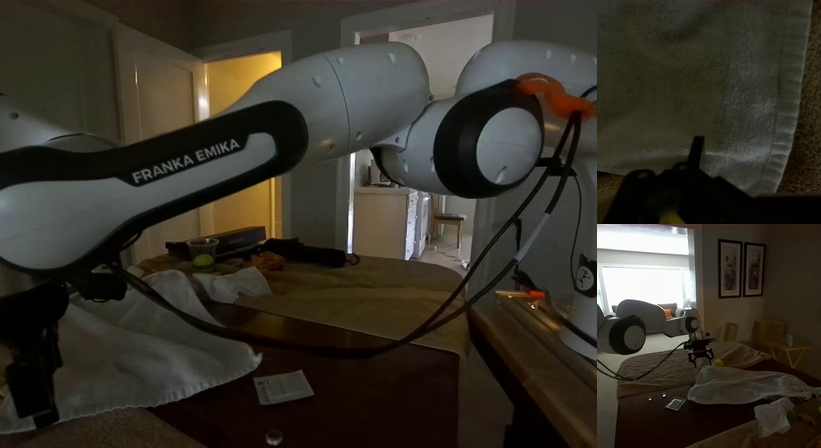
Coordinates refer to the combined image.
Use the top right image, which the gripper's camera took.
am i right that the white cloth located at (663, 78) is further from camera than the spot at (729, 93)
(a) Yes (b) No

(a) Yes

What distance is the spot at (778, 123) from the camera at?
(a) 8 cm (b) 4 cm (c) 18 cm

(c) 18 cm

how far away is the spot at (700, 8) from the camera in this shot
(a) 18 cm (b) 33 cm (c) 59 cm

(a) 18 cm

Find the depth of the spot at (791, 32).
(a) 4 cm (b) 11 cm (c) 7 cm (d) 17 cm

(d) 17 cm

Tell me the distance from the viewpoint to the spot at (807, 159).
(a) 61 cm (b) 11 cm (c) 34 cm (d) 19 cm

(d) 19 cm

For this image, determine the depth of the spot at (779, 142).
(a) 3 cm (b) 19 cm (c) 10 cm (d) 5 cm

(b) 19 cm

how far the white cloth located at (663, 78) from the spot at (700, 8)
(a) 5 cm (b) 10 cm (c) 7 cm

(c) 7 cm

